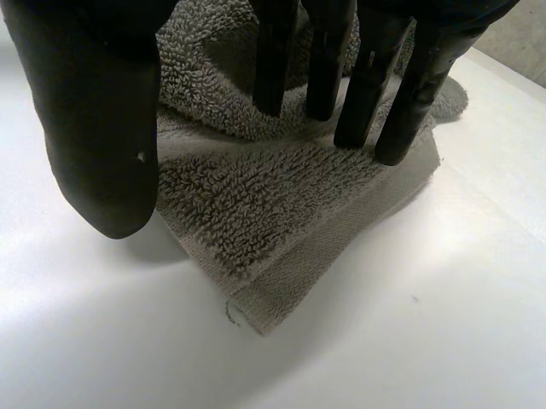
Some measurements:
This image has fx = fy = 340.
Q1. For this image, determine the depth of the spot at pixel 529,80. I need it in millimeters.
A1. 609 millimeters

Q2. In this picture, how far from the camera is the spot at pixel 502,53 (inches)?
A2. 25.3 inches

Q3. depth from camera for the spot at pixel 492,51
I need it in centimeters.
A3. 65.3 centimeters

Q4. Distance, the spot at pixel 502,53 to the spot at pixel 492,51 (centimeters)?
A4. 1.7 centimeters

